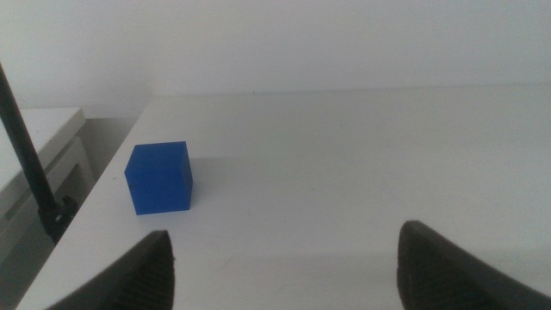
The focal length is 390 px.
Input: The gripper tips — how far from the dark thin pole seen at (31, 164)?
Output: 445 millimetres.
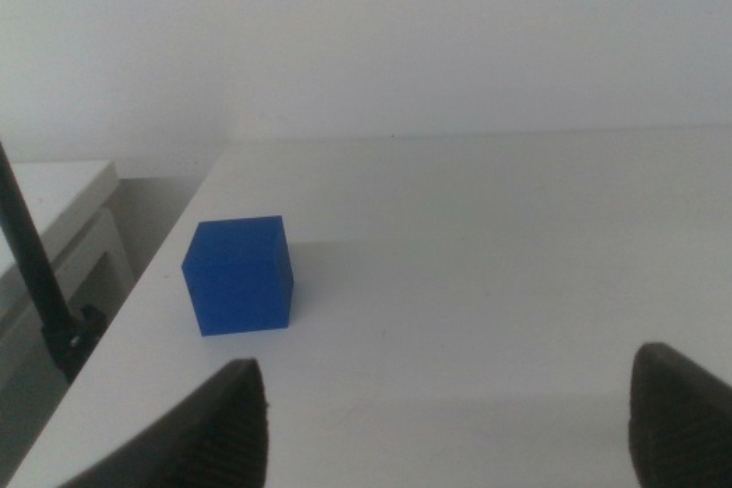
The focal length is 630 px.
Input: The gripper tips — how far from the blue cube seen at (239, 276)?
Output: 272 millimetres.
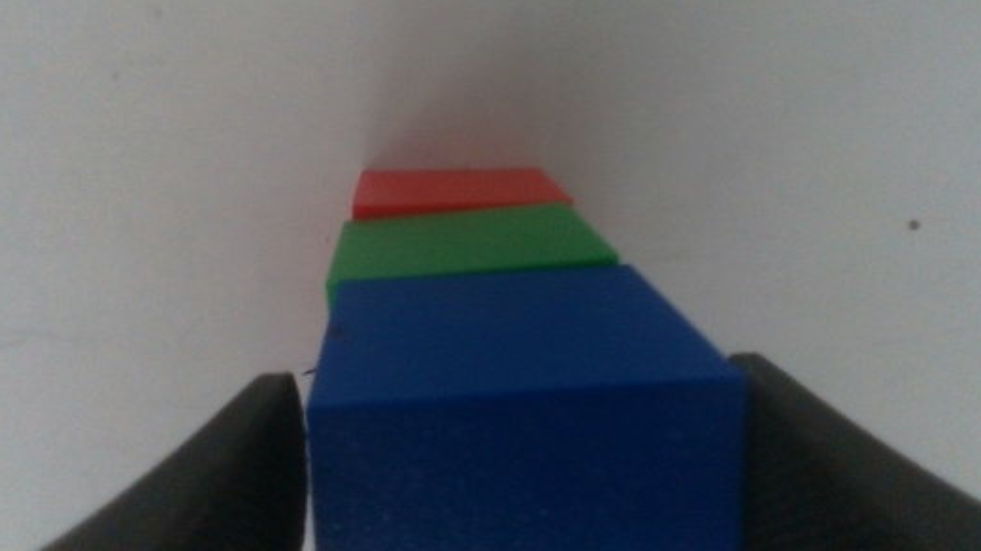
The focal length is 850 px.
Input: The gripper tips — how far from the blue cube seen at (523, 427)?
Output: 7 millimetres.
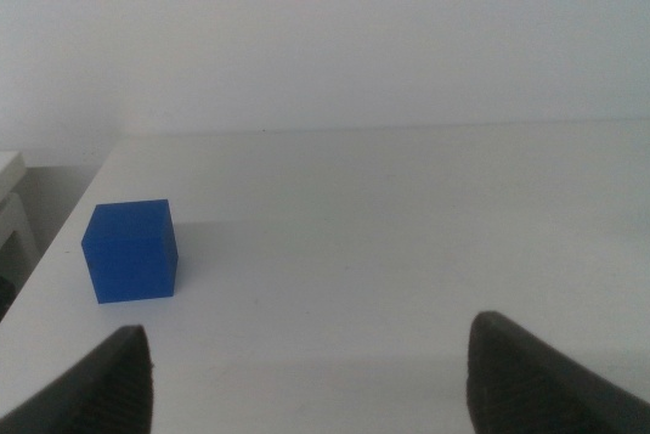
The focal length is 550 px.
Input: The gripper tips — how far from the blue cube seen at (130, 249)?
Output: 272 millimetres.
